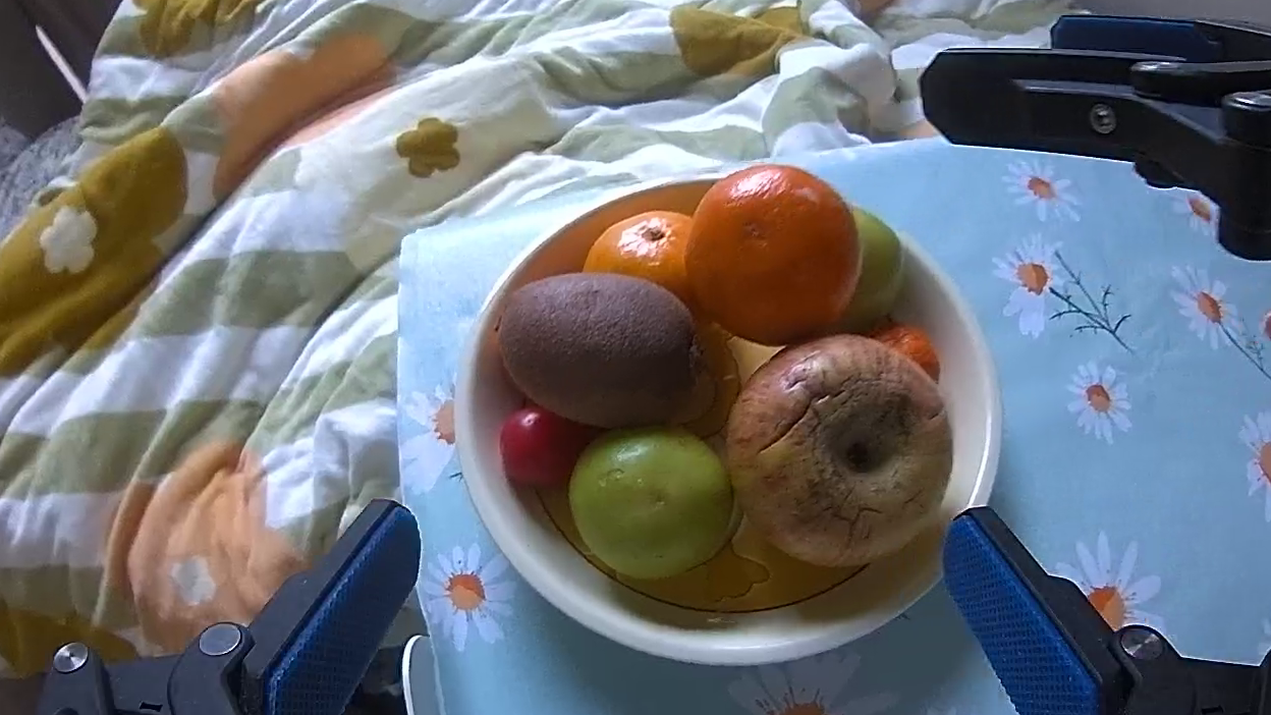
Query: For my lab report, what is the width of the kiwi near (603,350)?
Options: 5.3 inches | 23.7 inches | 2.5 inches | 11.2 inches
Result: 2.5 inches
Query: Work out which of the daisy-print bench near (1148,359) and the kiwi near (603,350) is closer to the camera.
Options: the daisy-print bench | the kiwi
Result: the kiwi
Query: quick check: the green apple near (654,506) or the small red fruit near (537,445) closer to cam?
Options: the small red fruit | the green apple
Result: the green apple
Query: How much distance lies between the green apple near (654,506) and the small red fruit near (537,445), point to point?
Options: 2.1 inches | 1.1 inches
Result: 2.1 inches
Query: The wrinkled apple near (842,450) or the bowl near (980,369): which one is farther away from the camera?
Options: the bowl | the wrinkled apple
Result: the bowl
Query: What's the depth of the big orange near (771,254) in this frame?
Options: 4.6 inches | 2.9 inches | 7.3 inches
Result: 7.3 inches
